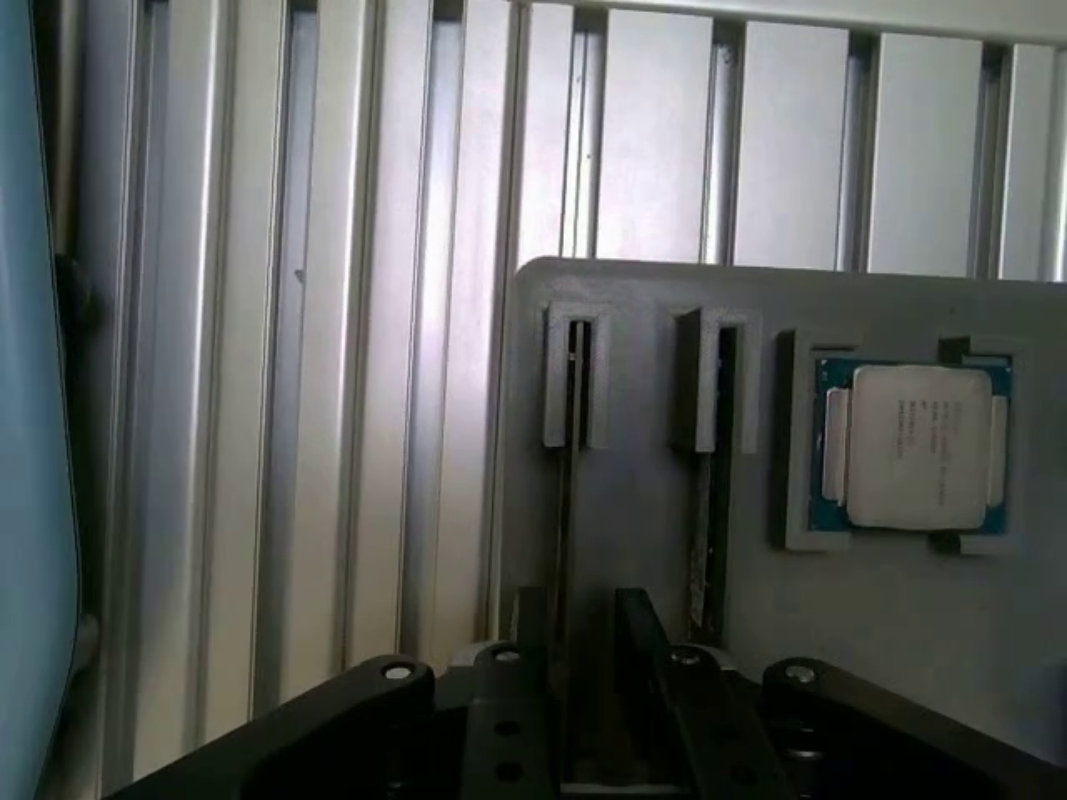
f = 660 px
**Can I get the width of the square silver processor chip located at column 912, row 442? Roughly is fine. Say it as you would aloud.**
thirty-nine millimetres

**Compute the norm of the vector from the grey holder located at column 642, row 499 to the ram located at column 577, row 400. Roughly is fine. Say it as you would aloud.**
forty-one millimetres

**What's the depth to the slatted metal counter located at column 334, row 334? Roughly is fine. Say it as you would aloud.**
one hundred eighty-three millimetres

